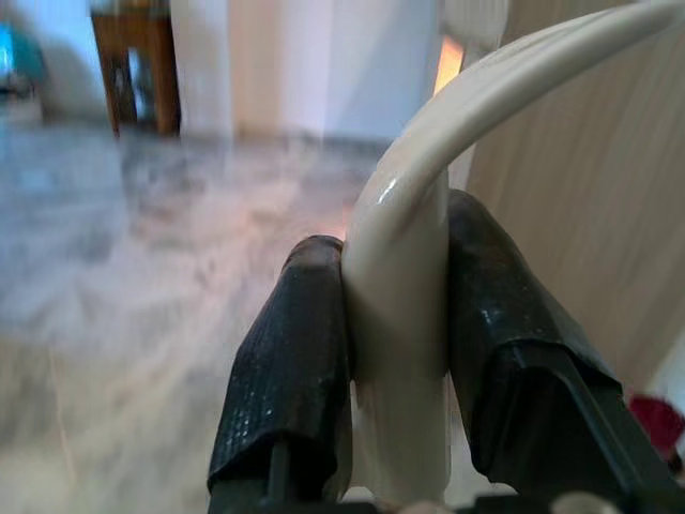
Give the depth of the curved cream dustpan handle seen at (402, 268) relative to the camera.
approx. 6.8 centimetres
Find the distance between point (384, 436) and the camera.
approx. 9.0 centimetres
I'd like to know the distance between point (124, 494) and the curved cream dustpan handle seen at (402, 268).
approx. 93.5 centimetres
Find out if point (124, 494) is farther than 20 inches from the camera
yes
